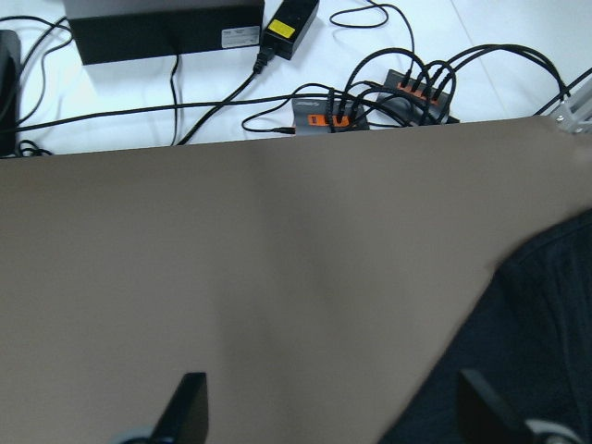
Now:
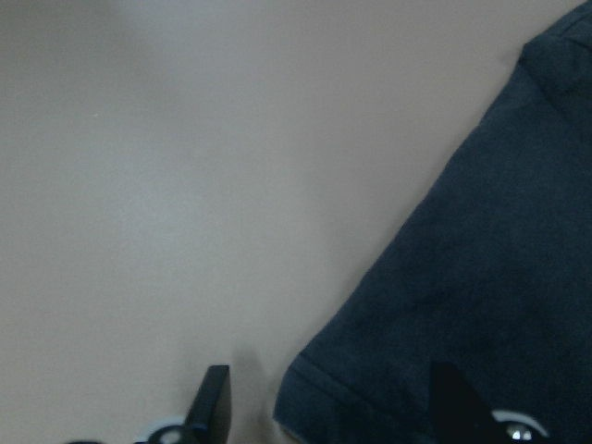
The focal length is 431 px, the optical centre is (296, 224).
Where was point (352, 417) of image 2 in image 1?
out of view
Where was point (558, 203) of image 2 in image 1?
out of view
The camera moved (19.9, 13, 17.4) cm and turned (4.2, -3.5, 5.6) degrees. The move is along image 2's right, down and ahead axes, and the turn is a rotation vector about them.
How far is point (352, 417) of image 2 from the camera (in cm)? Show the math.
Same point in image 1: out of view, so can't triangulate
Depth by eye ~ 16.7 cm
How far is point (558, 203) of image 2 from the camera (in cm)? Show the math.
Same point in image 1: out of view, so can't triangulate
Depth by eye ~ 20.6 cm
